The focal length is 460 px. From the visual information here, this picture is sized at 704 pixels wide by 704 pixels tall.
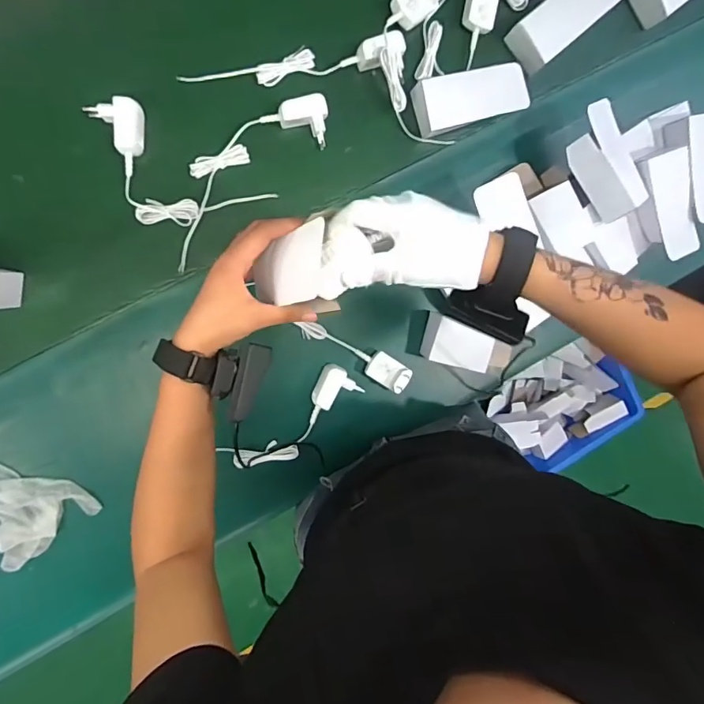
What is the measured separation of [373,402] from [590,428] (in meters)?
0.838

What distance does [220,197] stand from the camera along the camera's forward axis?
59.9 centimetres

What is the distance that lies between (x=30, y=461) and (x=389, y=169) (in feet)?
2.008

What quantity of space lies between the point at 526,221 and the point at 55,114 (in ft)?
2.023

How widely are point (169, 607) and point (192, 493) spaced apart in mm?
86

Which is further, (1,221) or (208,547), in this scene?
(1,221)

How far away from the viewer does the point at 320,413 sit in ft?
2.081

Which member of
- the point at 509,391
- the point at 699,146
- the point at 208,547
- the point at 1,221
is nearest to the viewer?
the point at 208,547

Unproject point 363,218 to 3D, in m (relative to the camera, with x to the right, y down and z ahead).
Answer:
(0.009, -0.105, 0.364)

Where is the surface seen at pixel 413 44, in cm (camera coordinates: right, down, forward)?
(8.4, -42.5, 63.8)

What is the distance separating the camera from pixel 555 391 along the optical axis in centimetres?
121.4

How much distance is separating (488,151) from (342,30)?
0.891 ft

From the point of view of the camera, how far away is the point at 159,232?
72.0 centimetres

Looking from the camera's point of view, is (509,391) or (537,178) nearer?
(537,178)

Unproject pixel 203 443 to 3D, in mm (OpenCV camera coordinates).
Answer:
(-131, 80, 408)

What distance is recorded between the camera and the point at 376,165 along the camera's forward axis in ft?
2.078

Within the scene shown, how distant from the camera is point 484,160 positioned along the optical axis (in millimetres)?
672

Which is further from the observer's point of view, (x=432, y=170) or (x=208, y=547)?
(x=432, y=170)

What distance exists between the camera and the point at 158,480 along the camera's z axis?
0.389 m

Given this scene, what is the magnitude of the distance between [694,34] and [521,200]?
0.594 m

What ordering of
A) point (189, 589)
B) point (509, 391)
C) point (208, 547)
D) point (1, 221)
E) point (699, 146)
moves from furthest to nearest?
point (509, 391) → point (699, 146) → point (1, 221) → point (208, 547) → point (189, 589)

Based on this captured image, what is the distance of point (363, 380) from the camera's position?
658 mm

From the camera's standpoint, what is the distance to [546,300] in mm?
359
